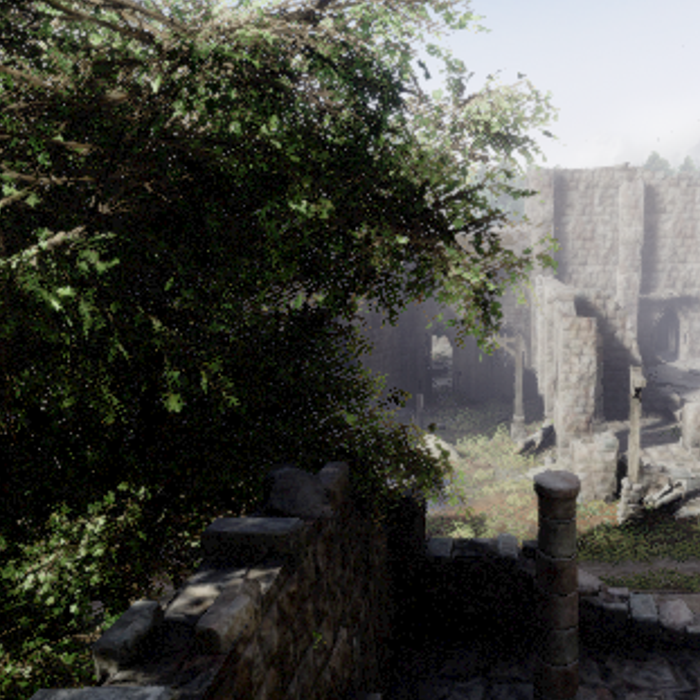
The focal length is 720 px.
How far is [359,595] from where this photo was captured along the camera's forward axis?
330 inches

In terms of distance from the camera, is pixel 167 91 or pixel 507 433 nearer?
pixel 167 91

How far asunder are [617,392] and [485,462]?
8384mm

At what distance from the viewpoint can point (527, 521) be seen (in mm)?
21846

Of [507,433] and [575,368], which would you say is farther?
[507,433]

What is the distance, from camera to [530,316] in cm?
4187

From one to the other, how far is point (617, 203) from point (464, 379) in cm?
1347

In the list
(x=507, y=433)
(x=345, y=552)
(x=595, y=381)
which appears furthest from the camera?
(x=507, y=433)

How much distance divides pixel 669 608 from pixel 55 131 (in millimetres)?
11701

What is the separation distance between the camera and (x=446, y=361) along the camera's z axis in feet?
196

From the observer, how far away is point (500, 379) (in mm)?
42774

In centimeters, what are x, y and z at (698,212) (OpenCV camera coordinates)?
(2002, -782, 3910)

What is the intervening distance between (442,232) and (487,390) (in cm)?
3689

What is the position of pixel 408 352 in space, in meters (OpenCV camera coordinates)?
(3.68, 0.18, 42.14)

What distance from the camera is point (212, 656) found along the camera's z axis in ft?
15.6

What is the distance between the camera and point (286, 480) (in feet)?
23.5

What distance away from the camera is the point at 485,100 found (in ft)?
32.9

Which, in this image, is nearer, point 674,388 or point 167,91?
point 167,91

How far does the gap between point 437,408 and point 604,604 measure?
29.4 meters

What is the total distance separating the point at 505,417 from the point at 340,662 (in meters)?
29.3

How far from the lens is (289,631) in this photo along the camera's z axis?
602 cm

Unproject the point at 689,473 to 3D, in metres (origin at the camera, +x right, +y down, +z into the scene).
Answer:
(11.35, 4.12, 22.55)

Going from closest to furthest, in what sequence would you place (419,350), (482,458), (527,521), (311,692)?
(311,692) → (527,521) → (482,458) → (419,350)
